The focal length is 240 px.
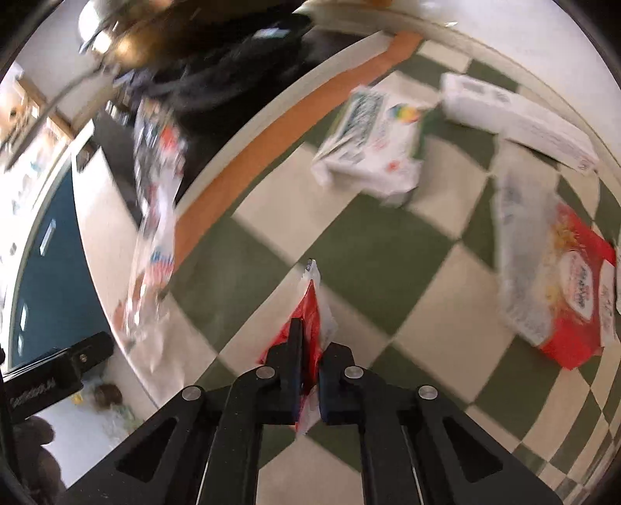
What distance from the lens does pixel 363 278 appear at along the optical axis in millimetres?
159

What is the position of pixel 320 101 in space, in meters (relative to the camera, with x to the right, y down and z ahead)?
(0.012, -0.169, 0.212)

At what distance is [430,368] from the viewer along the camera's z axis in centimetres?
13.0

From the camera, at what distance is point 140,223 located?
217 millimetres

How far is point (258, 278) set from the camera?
6.73 inches

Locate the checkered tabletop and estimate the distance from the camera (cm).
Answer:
(349, 248), 16.7 cm

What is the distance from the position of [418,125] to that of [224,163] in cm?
18.0

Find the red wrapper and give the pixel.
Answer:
(310, 310)

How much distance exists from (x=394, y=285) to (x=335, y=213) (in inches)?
2.63

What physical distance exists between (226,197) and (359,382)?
178 millimetres

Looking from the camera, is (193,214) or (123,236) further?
(123,236)

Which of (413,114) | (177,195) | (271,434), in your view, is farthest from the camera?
(177,195)

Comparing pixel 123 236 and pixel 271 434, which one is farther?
pixel 123 236

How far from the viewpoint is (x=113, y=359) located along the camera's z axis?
1063mm

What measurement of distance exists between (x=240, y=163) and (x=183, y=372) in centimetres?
18.8

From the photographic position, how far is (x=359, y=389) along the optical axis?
7.0 cm

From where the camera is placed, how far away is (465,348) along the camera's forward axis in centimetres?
12.9

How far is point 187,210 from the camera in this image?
7.76 inches

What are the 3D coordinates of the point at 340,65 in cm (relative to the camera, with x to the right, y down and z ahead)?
(4.2, -25.8, 23.4)
